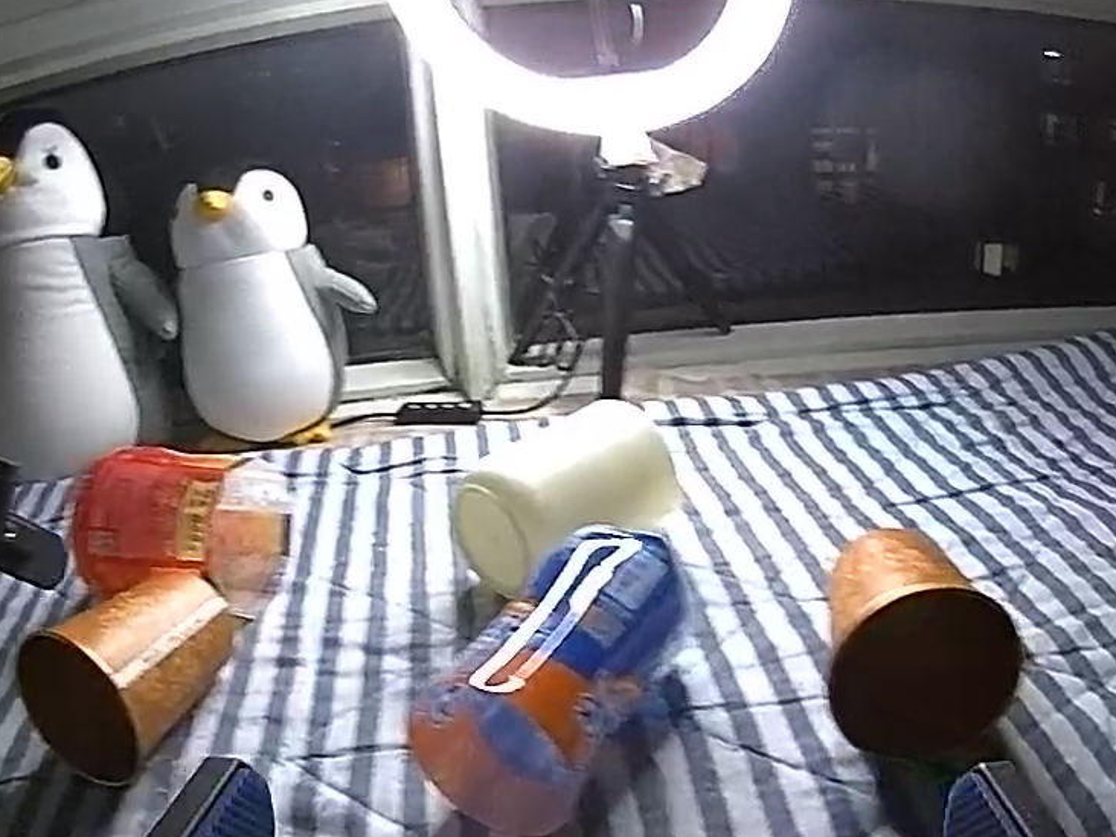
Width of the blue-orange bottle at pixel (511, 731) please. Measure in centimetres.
It's about 5.8 centimetres across.
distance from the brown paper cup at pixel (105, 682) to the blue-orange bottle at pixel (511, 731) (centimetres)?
Approximately 17.7 centimetres.
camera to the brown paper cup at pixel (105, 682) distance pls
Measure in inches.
The depth is 13.2 inches.
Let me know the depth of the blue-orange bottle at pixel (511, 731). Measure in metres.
Roughly 0.287 metres from the viewpoint.
